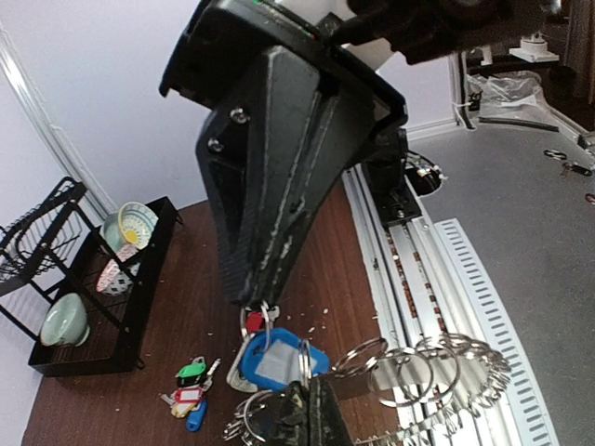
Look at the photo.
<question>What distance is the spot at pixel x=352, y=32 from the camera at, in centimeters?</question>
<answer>Roughly 9.4 cm.</answer>
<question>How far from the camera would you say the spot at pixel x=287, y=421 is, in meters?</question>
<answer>Roughly 0.067 m.</answer>
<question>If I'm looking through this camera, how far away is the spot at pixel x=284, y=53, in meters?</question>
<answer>Roughly 0.086 m.</answer>
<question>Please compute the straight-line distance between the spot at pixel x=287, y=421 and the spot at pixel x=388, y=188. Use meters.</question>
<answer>Roughly 0.503 m.</answer>
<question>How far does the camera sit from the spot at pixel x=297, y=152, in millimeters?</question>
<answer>Roughly 91 mm.</answer>
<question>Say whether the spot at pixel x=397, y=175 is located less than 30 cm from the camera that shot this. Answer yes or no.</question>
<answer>No.</answer>
